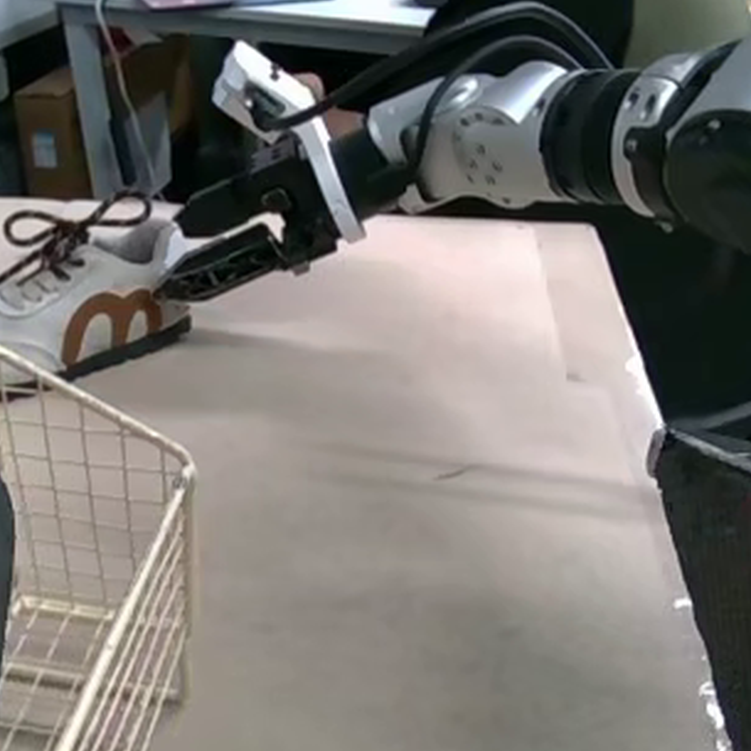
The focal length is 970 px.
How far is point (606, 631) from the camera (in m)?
0.378
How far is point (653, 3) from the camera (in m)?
0.825
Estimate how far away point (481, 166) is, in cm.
45.0
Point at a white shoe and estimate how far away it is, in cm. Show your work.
Pixel: (77, 311)
Edge pixels: (62, 220), (78, 374)
Size in pixels = √((78 − 62)² + (374 − 220)²) = 155 px
Real size ≈ 8.3 cm
Distance = focal length × real size / size in pixels = 970 × 8.3 / 155 = 51.9 cm
